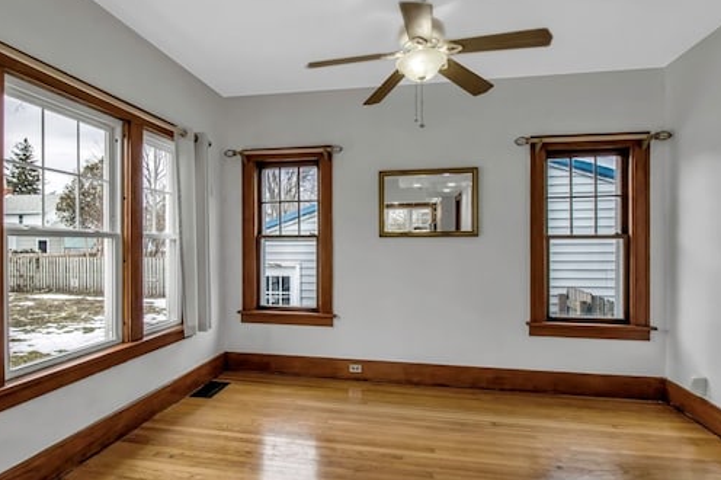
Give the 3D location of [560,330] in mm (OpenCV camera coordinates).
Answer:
(1720, 798, 4008)

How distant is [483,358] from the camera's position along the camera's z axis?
4.11 metres

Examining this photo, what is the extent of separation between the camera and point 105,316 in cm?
289

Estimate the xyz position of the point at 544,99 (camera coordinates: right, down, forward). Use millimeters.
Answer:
(1583, -1218, 4084)

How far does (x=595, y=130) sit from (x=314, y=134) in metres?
2.46

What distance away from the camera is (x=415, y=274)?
4.19 meters

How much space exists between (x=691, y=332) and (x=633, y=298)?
492 mm

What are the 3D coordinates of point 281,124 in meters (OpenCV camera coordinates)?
(-0.80, -1.14, 4.38)

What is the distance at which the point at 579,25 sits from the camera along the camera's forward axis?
126 inches

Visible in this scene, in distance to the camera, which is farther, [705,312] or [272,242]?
[272,242]

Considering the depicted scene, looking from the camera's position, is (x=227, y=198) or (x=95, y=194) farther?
(x=227, y=198)

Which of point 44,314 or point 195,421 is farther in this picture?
point 195,421

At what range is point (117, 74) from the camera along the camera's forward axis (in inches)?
113

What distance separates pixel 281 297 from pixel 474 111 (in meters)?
2.55

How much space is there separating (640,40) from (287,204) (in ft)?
10.2

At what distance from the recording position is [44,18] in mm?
2285

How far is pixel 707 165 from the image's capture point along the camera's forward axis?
3428mm

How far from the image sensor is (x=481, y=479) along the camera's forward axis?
98.1 inches

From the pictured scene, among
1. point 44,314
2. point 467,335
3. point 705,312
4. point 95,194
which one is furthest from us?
point 467,335

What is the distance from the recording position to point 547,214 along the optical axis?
4119 millimetres

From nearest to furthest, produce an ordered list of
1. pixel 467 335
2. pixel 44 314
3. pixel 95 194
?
1. pixel 44 314
2. pixel 95 194
3. pixel 467 335

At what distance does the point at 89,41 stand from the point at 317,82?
195 cm

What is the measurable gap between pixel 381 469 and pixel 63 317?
2108mm
